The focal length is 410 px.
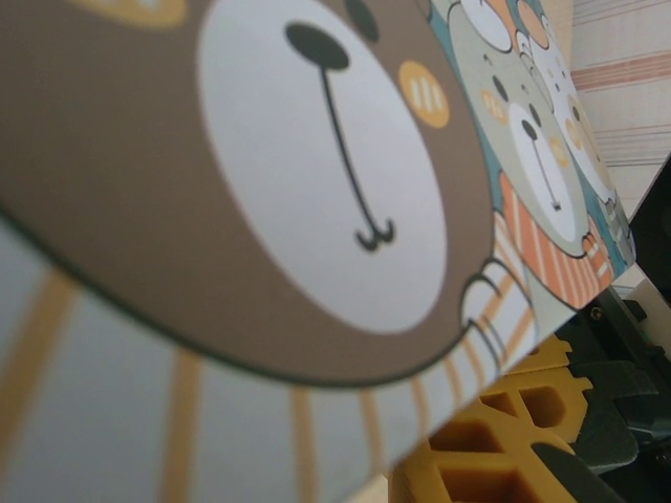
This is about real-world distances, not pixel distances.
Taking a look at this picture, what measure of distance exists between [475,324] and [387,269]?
1.7 centimetres

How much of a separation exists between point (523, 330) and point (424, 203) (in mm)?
28

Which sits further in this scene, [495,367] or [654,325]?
[654,325]

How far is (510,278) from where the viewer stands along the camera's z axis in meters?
0.069

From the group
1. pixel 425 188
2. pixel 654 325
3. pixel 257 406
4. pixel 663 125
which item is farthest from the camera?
pixel 663 125

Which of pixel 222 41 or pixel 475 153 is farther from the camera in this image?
pixel 475 153

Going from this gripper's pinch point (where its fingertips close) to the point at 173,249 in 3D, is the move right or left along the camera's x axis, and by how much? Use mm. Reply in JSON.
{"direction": "left", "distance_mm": 17}

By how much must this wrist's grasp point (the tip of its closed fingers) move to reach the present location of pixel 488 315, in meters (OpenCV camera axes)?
(0.024, -0.024, -0.030)

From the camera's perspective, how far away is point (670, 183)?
0.101 m

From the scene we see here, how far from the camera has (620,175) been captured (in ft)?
1.800

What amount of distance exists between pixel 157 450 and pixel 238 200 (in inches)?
1.06

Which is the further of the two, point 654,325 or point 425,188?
point 654,325

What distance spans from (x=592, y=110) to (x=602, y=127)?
27mm

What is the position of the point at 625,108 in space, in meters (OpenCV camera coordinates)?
(0.388, -0.185, 0.532)

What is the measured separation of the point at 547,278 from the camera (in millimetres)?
77

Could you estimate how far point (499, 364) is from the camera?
62mm

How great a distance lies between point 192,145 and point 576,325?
126mm

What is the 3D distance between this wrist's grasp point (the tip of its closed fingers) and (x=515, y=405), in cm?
5.0

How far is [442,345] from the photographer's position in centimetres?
5.7

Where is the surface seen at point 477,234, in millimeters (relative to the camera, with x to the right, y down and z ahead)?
(24, -2, 67)

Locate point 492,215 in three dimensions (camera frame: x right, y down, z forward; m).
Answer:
(0.028, -0.006, 0.071)

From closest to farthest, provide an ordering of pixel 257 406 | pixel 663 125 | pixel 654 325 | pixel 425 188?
pixel 257 406 → pixel 425 188 → pixel 654 325 → pixel 663 125

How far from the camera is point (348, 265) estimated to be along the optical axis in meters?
0.053

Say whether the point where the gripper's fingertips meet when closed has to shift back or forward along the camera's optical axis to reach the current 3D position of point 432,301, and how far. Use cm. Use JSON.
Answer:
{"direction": "back", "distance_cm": 3.5}

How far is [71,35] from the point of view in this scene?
0.040 metres

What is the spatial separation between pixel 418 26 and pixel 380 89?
1.8 cm

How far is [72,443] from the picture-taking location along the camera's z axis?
34 mm
